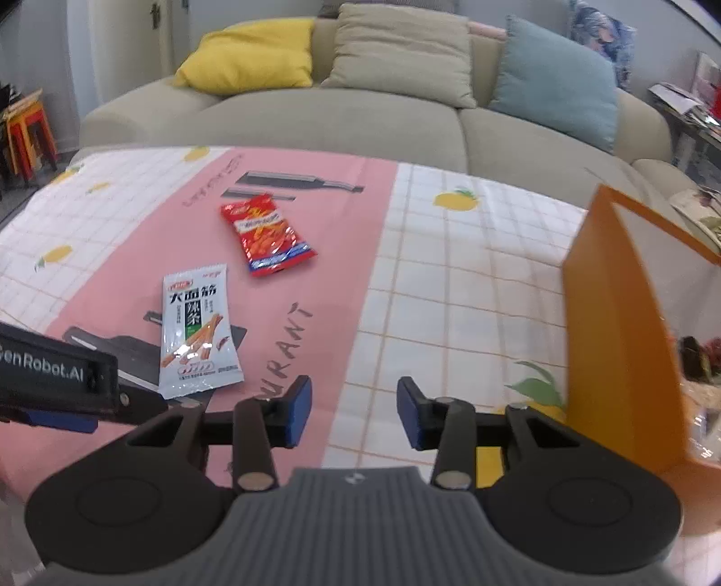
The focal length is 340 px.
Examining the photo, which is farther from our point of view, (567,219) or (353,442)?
(567,219)

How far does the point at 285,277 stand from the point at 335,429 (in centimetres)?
14.9

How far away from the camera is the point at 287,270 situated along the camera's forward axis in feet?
1.00

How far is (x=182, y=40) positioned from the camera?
1860 mm

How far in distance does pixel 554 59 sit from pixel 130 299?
124.9 cm

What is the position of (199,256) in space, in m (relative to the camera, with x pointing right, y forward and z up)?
(-0.158, 0.312, 0.047)

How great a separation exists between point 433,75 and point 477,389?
36.11 inches

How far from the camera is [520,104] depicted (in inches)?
32.44

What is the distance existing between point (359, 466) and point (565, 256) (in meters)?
0.35

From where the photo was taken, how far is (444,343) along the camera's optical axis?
10.21 inches

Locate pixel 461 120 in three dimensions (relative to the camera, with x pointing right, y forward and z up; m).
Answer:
(0.275, 0.758, 0.480)

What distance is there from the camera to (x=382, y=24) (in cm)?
78.7

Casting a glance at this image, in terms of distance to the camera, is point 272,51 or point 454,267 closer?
point 454,267

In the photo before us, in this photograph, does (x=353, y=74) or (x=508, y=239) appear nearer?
(x=508, y=239)

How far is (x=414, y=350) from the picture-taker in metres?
0.25

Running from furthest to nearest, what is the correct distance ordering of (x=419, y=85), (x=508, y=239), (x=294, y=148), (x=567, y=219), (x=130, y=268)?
(x=419, y=85) → (x=294, y=148) → (x=567, y=219) → (x=508, y=239) → (x=130, y=268)

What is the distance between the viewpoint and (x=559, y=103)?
30.47 inches

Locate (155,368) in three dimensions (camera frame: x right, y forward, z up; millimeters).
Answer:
(-153, 220, -49)

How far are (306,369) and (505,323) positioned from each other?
174 millimetres

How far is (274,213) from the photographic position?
35.1 cm

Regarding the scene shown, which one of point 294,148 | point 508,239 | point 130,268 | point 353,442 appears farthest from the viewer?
point 294,148

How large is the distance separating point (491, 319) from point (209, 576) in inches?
11.26

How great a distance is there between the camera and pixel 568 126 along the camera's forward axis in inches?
31.22
